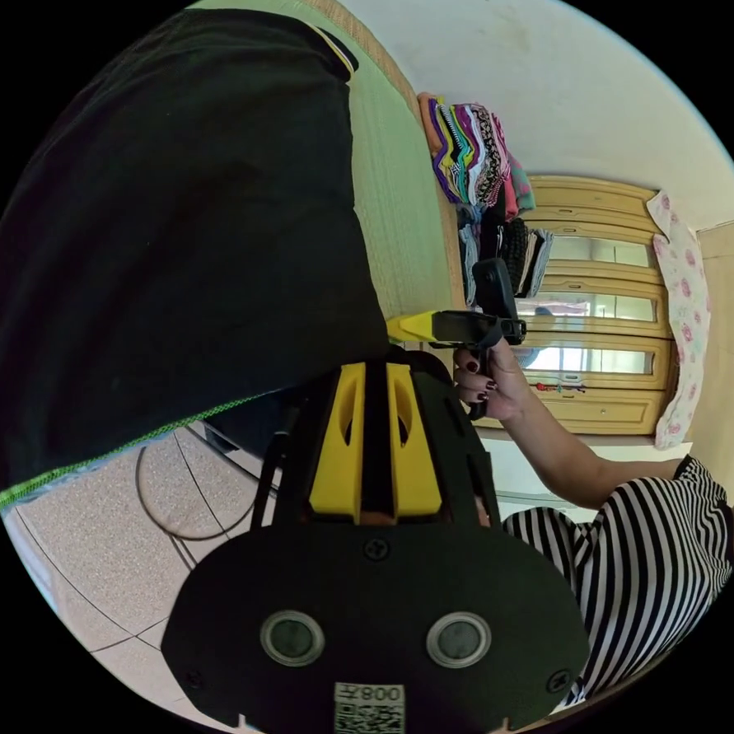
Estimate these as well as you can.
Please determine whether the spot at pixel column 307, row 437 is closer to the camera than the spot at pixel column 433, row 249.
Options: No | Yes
Yes
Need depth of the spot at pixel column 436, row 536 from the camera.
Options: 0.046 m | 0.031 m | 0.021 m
0.046 m
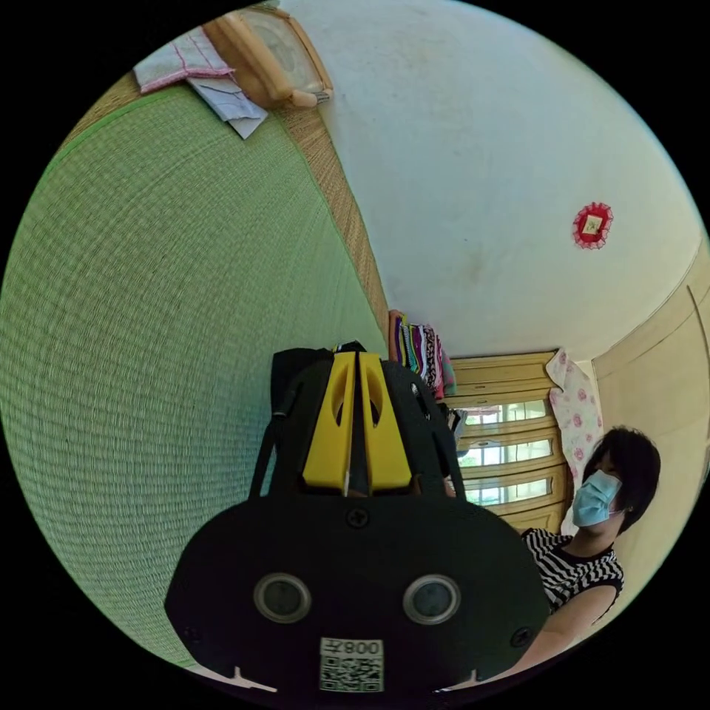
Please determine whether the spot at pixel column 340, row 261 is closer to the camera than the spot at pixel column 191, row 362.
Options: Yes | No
No
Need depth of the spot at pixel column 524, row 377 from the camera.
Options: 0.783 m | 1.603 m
1.603 m
